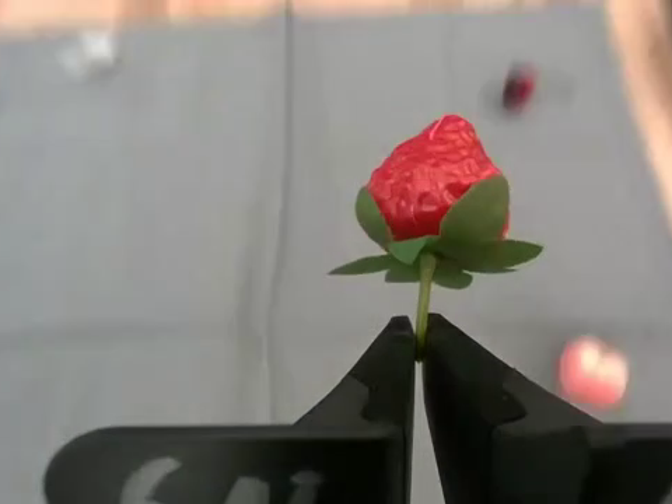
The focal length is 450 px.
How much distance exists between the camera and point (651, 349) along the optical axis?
8.73 inches

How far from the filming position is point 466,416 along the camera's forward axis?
6.7 cm

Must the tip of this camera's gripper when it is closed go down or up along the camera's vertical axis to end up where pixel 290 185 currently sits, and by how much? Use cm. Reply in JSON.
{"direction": "up", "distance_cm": 6.0}

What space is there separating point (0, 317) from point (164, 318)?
96mm

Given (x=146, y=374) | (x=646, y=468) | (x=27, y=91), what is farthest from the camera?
(x=27, y=91)

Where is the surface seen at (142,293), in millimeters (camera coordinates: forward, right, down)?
(266, -109, 23)

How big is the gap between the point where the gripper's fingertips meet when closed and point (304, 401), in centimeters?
14.2

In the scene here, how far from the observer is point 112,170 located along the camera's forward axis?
29.8 centimetres

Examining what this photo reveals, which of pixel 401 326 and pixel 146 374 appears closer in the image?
pixel 401 326

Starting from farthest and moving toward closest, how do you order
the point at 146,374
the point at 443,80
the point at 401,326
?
the point at 443,80
the point at 146,374
the point at 401,326

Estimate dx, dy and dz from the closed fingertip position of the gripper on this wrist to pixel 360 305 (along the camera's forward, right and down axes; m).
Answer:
(0.140, -0.005, 0.009)

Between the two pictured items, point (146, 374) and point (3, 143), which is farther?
point (3, 143)

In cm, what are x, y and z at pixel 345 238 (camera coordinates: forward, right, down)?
(26.2, 0.6, -0.8)

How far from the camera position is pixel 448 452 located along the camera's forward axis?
0.257ft

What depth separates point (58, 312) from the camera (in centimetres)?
26.7

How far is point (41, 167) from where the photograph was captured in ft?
1.00

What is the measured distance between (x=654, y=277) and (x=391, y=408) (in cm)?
24.0

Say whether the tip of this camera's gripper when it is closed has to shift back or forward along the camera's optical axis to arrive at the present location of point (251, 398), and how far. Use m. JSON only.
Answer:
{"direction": "forward", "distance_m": 0.130}

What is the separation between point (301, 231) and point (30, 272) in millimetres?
161

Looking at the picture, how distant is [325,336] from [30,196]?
8.20 inches

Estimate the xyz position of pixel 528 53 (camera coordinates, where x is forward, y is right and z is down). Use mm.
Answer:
(293, 129, -133)

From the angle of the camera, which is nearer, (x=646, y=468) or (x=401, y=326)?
(x=646, y=468)

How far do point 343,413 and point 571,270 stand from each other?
0.22 m

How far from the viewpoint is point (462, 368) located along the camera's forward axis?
0.07m

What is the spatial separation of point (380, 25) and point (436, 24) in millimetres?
39

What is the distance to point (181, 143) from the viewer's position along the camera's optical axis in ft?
0.98

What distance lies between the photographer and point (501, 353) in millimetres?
230
